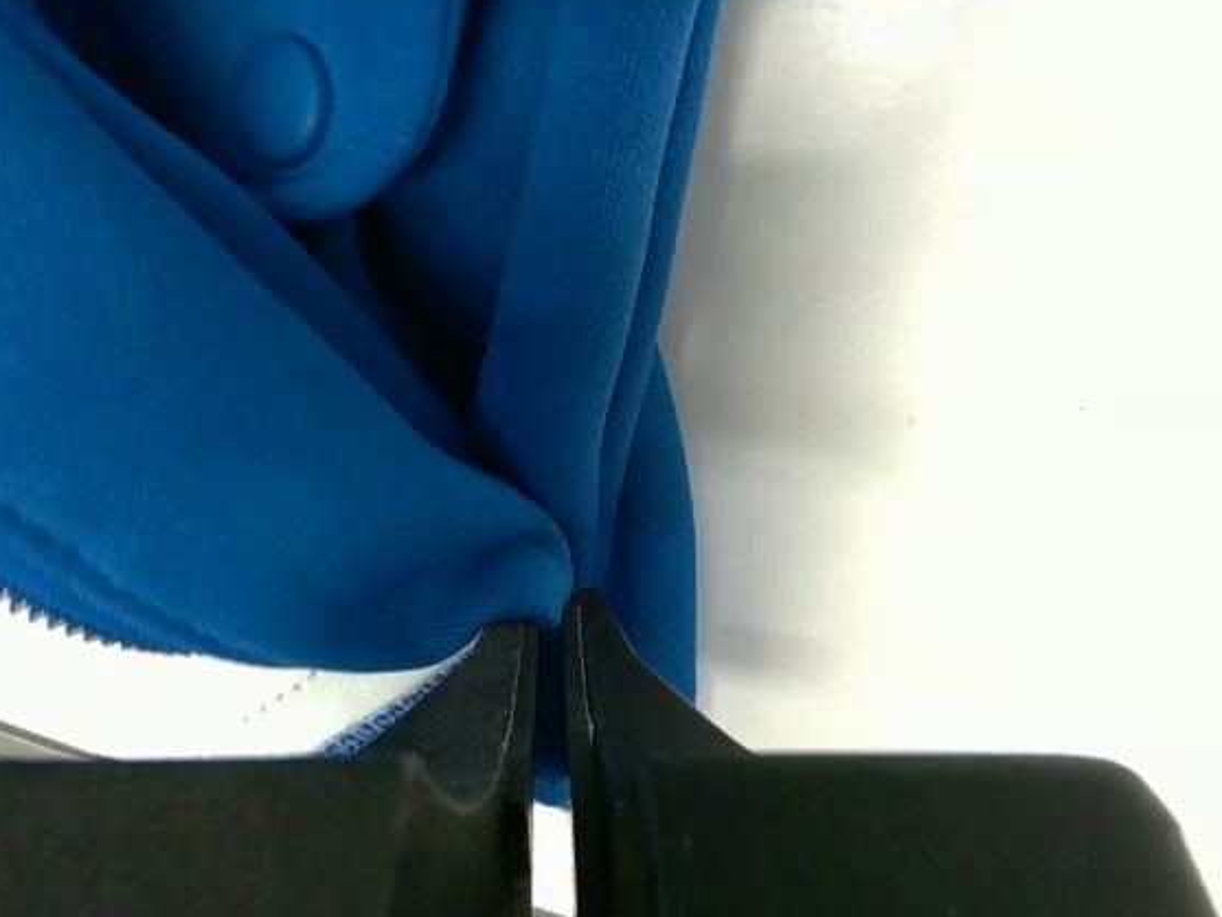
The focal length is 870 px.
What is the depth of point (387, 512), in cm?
11.4
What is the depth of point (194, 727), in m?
0.292
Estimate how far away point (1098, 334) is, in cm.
12.5
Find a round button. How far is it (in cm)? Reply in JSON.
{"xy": [284, 99], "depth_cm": 11.0}
